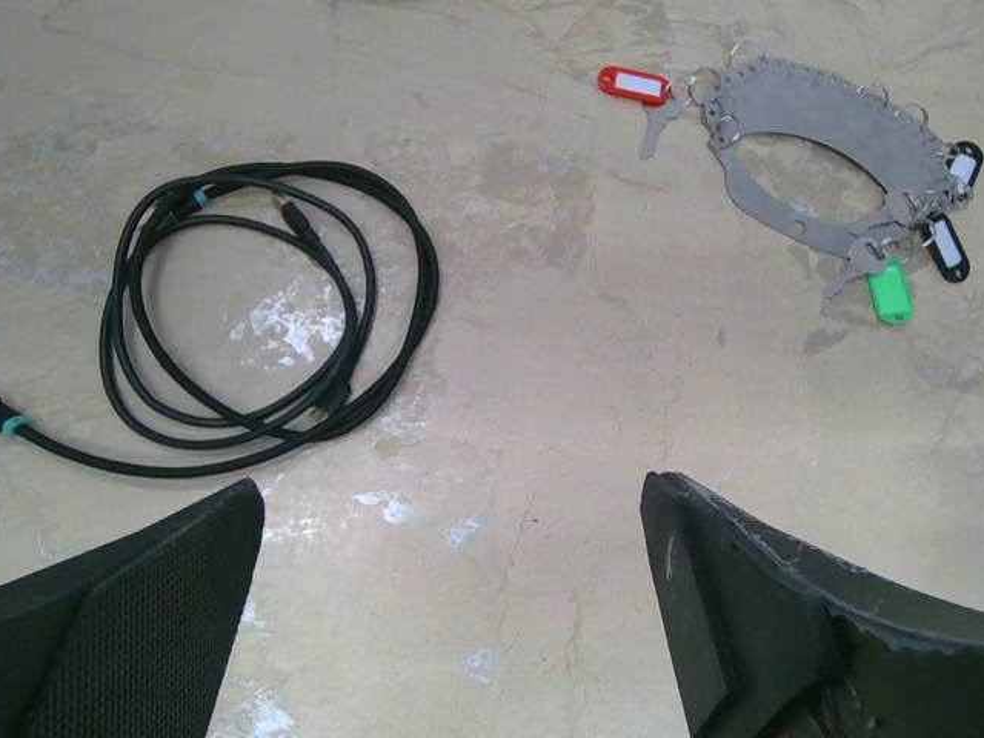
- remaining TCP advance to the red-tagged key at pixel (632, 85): 34.5 centimetres
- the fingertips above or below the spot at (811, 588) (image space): Above
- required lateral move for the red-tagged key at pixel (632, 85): Right
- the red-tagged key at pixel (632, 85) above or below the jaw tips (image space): Above
